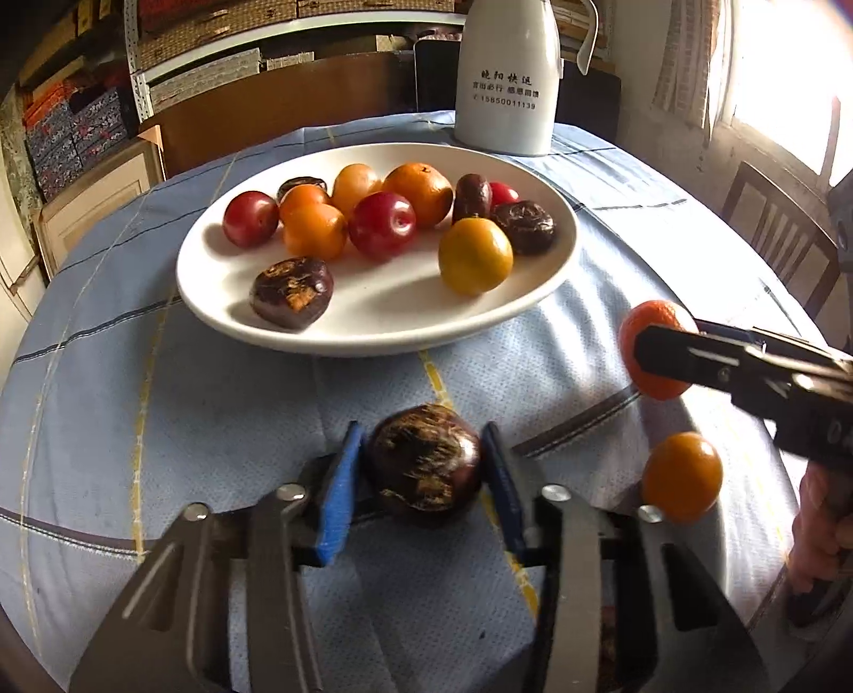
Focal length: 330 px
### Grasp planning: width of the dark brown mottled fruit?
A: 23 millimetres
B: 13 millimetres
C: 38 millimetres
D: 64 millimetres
C

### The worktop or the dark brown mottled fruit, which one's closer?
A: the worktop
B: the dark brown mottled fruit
B

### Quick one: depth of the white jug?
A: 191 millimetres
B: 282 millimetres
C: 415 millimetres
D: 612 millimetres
B

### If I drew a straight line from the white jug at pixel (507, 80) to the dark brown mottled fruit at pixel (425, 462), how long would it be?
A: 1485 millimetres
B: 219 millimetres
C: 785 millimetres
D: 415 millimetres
D

